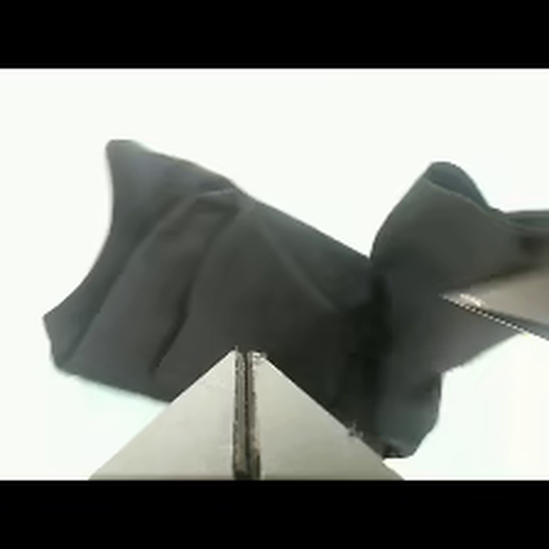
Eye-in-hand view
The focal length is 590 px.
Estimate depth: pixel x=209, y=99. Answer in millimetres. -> 487
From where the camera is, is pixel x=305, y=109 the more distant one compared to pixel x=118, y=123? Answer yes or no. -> yes
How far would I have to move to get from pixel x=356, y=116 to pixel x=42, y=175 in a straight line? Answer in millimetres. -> 323
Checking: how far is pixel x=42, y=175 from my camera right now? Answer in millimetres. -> 403
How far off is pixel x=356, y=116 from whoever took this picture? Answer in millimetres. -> 589
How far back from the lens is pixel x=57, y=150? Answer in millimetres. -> 409
